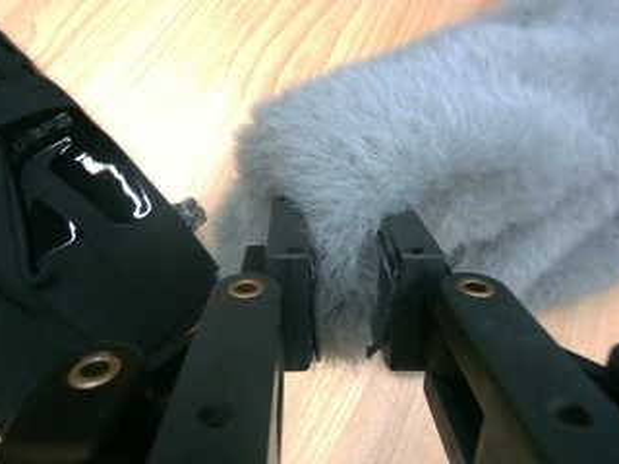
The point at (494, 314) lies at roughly 6.8 cm from the camera.
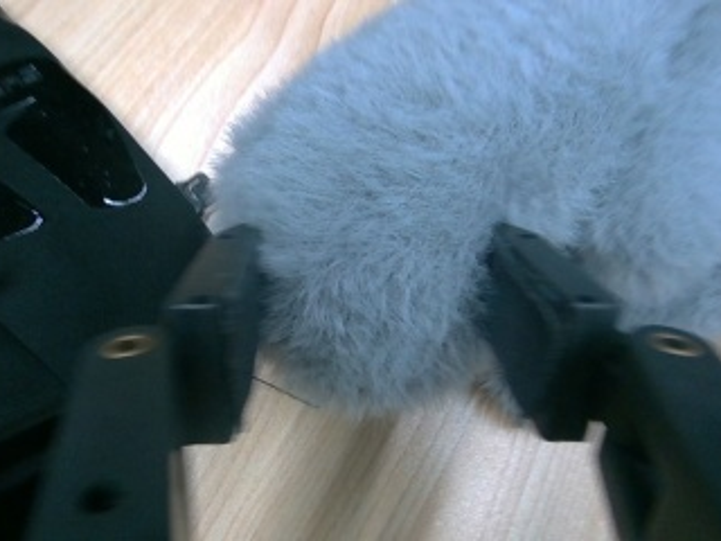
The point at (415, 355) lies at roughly 10.4 cm from the camera.
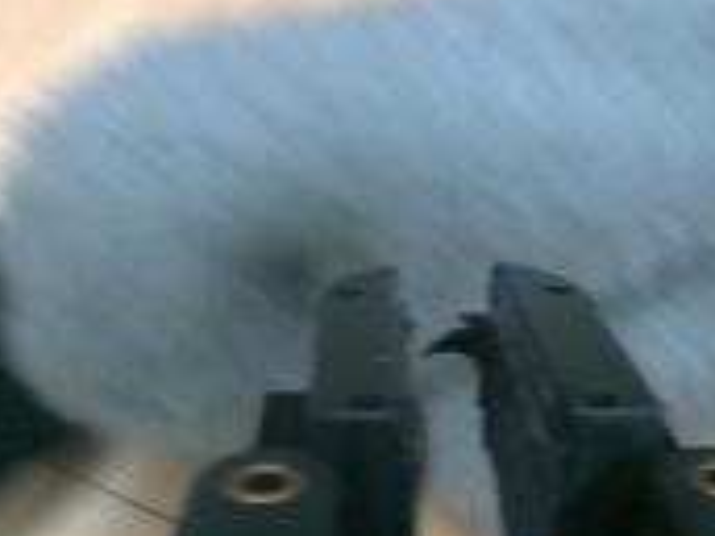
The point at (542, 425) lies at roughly 8.6 cm from the camera.
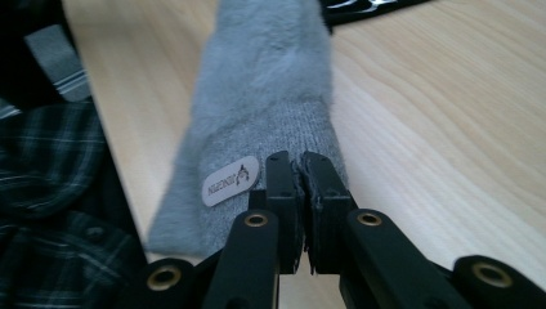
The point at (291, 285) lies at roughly 17.7 cm from the camera.
